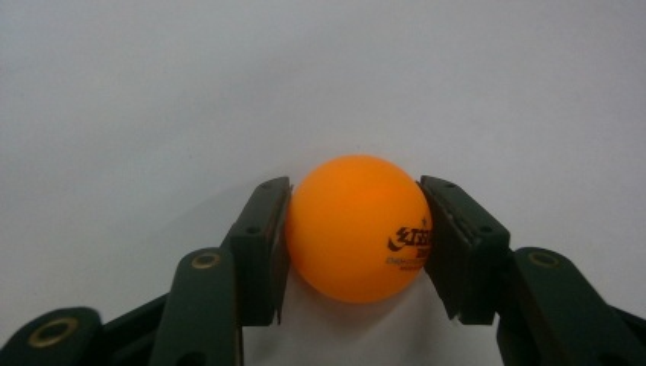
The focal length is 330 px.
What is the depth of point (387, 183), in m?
0.073
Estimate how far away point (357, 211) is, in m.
0.068
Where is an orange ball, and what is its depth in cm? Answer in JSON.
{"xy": [357, 224], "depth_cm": 6.8}
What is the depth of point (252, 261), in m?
0.068
